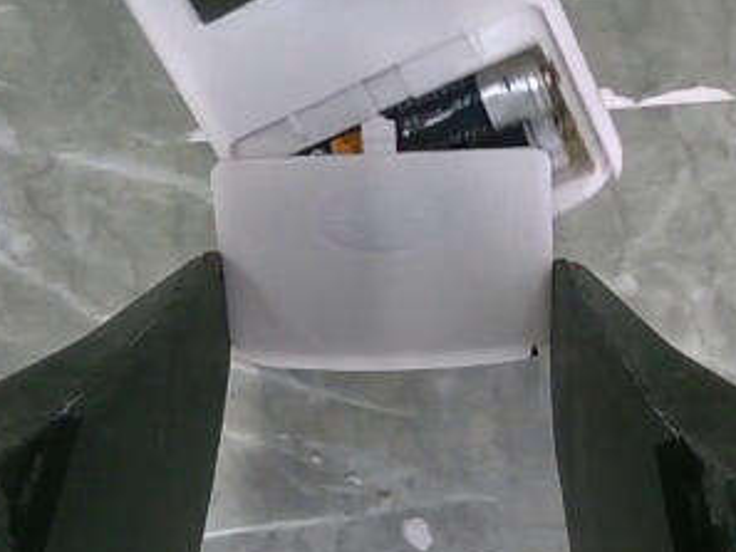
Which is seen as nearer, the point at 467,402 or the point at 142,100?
the point at 142,100

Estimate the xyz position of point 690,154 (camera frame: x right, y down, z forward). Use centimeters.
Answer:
(5.3, -2.0, 15.6)

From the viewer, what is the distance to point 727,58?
148mm

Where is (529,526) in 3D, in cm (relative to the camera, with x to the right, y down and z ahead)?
(3.1, 4.8, 19.3)

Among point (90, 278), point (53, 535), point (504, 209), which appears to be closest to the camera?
point (53, 535)

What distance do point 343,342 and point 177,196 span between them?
39mm

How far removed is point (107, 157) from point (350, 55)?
5.0cm

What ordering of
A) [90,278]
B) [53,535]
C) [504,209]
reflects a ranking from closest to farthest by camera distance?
1. [53,535]
2. [504,209]
3. [90,278]

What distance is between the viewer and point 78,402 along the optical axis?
0.09 metres

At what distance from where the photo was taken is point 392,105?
0.14 metres

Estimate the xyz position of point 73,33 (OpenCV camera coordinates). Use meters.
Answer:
(-0.046, -0.038, 0.150)

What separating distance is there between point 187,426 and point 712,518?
0.08 m

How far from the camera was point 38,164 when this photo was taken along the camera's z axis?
0.527 ft

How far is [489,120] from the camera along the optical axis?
0.450ft

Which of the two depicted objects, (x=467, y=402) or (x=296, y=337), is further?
(x=467, y=402)

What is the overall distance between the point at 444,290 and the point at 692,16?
0.06 meters

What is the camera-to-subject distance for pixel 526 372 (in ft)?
0.58

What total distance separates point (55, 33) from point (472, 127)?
6.6cm

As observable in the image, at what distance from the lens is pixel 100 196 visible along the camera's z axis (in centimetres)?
16.3

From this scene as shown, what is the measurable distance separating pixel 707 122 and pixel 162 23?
0.283ft

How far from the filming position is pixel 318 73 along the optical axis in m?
0.13

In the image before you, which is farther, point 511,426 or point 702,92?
point 511,426

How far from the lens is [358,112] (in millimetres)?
136
